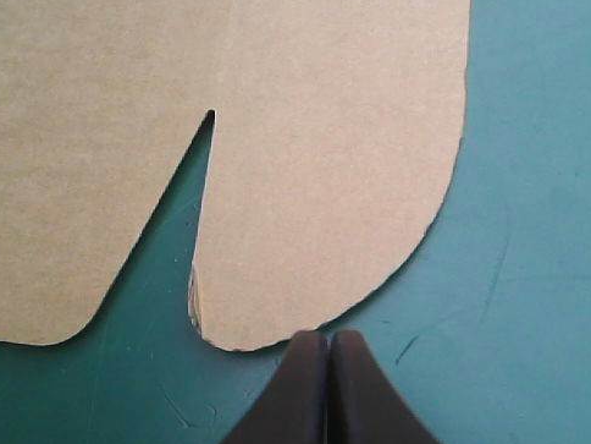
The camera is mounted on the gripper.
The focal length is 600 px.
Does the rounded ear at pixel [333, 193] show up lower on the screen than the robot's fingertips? no
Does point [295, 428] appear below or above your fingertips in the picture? below
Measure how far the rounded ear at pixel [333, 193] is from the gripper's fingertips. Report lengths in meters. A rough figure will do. 0.11 metres
